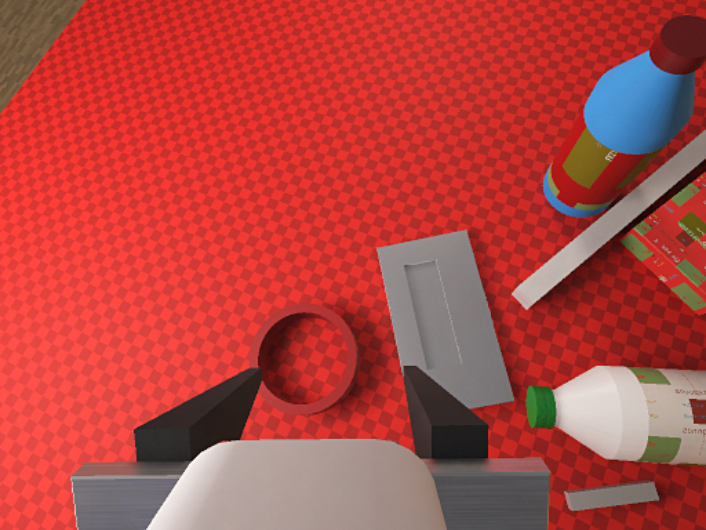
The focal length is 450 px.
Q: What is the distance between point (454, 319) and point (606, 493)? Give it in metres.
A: 0.17 m
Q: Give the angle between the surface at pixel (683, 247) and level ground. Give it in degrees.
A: 0 degrees
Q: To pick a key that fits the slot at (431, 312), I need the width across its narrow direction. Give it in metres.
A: 0.03 m
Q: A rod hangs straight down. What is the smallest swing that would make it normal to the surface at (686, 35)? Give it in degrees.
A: 0 degrees
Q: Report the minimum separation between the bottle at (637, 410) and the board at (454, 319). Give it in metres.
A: 0.01 m
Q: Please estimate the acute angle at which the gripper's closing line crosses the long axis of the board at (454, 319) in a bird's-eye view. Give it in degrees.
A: 81 degrees
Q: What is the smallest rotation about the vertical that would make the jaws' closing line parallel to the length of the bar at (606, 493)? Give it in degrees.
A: 7 degrees
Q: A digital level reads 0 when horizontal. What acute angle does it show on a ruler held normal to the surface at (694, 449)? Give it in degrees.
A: 49 degrees
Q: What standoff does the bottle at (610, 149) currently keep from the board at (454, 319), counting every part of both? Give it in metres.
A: 0.08 m
